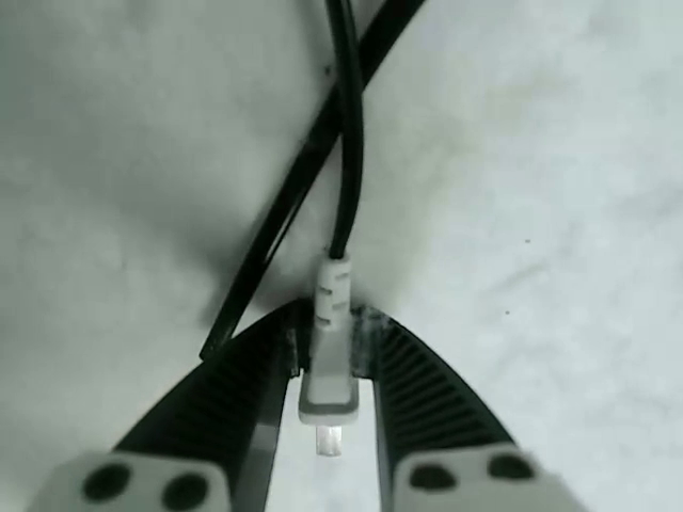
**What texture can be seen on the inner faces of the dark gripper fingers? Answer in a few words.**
A row of parallel ridges

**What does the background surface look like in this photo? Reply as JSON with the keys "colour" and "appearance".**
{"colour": "whitish grey", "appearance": "pale and slightly mottled, with a few small dark specks"}

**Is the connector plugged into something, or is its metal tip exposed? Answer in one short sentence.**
The connector is not plugged in, and its metal tip is exposed.

**Tell me the distance from the viewpoint to the surface at column 442, row 34.**
3.6 inches.

